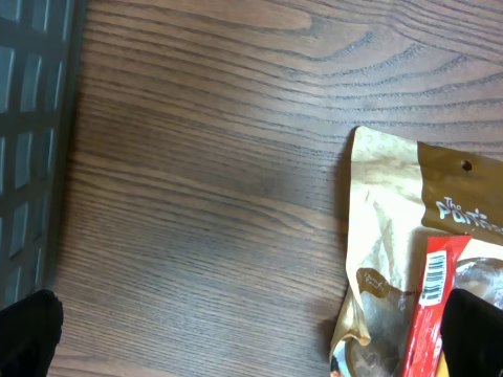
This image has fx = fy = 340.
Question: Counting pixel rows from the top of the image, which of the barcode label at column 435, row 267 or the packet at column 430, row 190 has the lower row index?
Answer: the packet

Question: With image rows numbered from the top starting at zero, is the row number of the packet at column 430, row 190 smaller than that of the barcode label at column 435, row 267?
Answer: yes

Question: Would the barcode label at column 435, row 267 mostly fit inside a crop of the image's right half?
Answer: yes

